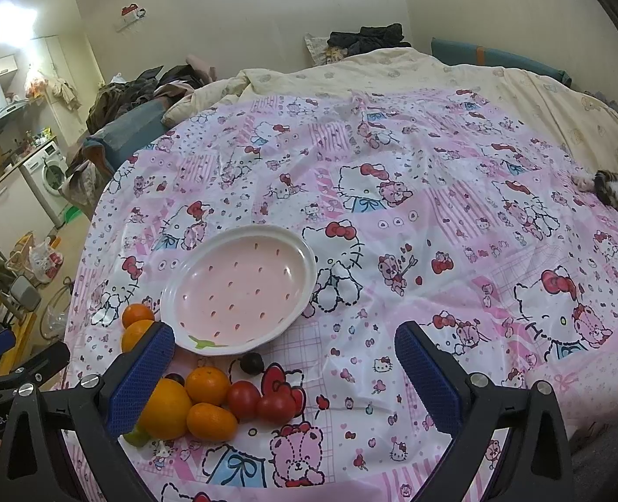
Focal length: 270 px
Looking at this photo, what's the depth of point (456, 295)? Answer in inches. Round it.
Depth: 10 inches.

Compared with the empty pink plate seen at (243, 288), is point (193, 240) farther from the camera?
Yes.

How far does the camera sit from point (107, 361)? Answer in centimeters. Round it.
Close to 25 centimeters.

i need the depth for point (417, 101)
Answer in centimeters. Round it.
It's about 67 centimeters away.

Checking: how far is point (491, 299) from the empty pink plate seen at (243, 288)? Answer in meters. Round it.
That's roughly 0.30 meters.

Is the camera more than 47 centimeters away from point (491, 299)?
No.

